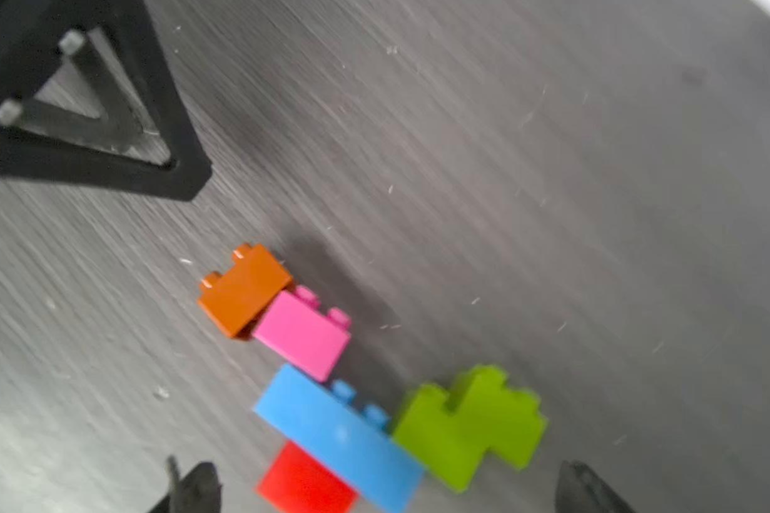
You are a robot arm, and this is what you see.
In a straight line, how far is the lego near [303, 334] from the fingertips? Something like 7.7 cm.
